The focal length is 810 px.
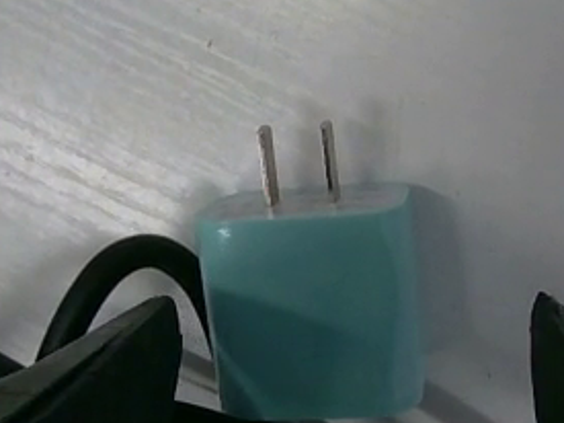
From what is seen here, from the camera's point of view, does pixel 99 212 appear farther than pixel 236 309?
Yes

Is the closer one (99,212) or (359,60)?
(359,60)

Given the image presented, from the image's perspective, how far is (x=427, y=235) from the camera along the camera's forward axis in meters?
0.173

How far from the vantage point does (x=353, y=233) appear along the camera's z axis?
0.151 m

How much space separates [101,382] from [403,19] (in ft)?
0.307

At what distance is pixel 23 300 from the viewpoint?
0.200m

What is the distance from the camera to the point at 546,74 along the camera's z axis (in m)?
0.159

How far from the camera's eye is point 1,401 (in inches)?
3.89

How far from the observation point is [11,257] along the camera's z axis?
0.198 meters

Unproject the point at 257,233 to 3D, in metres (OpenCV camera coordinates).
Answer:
(-0.004, 0.004, 0.155)

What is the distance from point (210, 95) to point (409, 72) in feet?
0.141

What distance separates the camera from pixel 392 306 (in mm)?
154

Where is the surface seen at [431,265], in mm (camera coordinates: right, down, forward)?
(33, 12, 174)

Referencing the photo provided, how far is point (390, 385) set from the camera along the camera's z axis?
0.157 meters

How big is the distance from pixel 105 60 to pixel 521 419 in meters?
0.122

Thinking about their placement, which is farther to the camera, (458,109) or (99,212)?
(99,212)

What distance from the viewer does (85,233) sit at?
19.2 cm

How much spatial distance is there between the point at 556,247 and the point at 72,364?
104 millimetres

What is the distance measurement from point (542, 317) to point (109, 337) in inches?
2.72

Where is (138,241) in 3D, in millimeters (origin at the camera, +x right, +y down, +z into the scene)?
(-30, 6, 179)

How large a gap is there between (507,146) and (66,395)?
103 mm
